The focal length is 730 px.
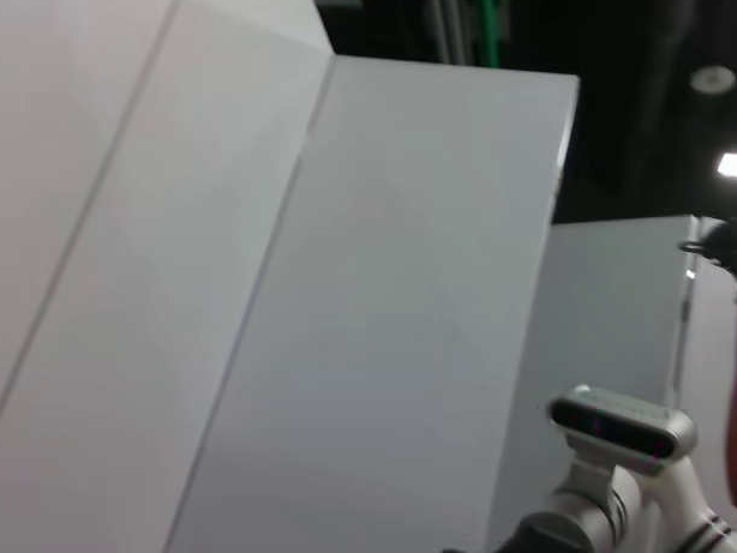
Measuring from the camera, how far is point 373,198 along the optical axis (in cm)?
109.0

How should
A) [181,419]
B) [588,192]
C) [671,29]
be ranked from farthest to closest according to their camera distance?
[588,192] > [671,29] > [181,419]

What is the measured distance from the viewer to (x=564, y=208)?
19.761 feet

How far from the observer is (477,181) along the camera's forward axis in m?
1.085

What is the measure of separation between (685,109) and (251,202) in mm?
4694

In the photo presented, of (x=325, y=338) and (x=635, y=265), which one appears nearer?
(x=325, y=338)

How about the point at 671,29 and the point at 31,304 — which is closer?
the point at 31,304

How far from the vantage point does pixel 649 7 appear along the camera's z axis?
138.02 inches

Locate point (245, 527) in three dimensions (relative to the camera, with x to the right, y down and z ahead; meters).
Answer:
(-0.161, 0.328, 0.957)

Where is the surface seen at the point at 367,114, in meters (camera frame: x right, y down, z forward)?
(-0.001, -0.255, 1.152)

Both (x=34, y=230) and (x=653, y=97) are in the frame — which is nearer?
(x=34, y=230)

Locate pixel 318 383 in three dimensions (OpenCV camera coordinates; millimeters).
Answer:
(-68, 147, 1003)

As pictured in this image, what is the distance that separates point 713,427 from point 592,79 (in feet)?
10.830

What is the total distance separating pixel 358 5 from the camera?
3352 mm

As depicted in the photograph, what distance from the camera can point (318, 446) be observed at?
977mm

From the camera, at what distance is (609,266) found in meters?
1.661

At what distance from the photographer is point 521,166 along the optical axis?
1.088 metres

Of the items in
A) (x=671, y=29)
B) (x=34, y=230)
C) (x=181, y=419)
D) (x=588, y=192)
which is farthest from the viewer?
(x=588, y=192)

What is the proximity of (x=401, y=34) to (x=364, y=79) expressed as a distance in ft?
8.091

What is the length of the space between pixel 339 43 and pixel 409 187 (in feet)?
9.272

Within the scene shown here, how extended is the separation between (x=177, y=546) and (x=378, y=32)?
9.858 ft

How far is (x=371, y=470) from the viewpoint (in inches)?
37.85

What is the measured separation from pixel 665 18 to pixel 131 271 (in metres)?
3.327
